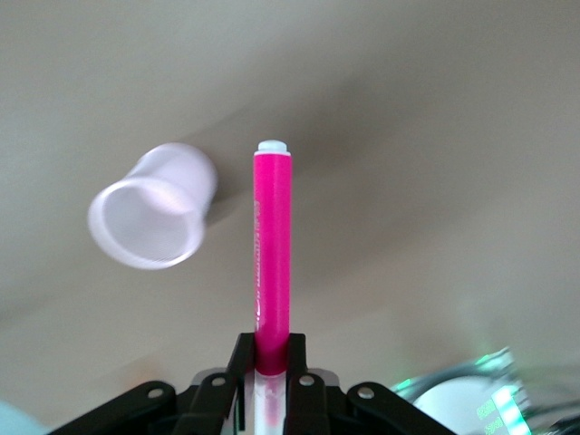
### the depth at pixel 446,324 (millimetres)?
Its depth is about 517 millimetres.

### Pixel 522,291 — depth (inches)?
Approximately 19 inches.

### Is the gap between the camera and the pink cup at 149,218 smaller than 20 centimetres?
No

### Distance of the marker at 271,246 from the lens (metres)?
0.14 metres or so.

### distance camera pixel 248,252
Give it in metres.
About 0.44 metres.

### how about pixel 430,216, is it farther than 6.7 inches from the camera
Yes

